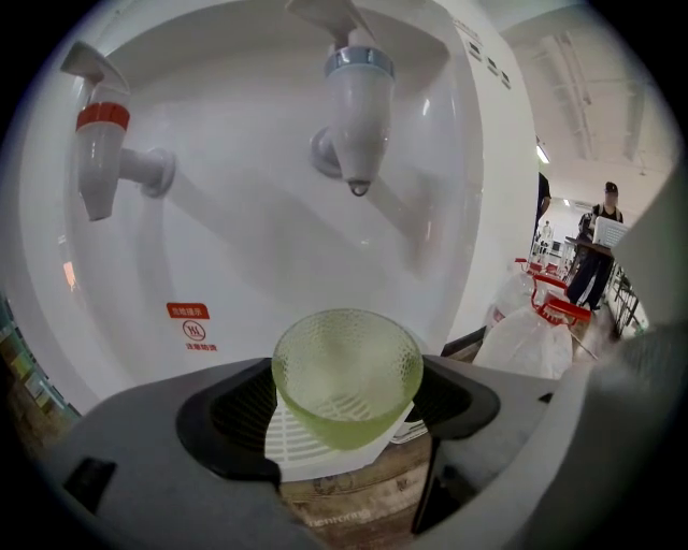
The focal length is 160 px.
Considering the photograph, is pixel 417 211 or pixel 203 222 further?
pixel 417 211

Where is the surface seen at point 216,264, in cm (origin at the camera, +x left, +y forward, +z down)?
(7.9, 8.4, -0.7)

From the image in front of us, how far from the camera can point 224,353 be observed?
10.2cm

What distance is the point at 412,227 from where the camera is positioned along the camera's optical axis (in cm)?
10.7

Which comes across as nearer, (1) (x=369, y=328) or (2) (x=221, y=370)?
(2) (x=221, y=370)

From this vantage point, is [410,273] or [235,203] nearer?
[235,203]

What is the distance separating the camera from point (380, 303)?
0.123m

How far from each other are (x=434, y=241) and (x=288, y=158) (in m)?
0.114

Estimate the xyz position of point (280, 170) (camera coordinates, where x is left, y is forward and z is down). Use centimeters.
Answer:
(3.6, 7.7, -5.9)

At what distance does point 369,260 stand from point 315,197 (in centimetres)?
5.3

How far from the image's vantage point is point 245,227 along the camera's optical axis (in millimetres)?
82

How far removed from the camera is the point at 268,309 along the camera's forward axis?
0.334ft

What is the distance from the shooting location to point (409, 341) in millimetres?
87

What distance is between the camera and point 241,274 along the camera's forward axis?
9.0 cm

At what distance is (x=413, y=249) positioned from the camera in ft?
0.370

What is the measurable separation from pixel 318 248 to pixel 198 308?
3.69 inches

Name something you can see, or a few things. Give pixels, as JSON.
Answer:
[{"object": "cup", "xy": [347, 370]}, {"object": "white water dispenser", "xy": [259, 235]}, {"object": "red-topped tap", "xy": [100, 149]}, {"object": "white slotted drip tray", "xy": [296, 440]}, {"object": "pale tap", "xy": [358, 107]}]

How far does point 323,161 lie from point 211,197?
0.067 m
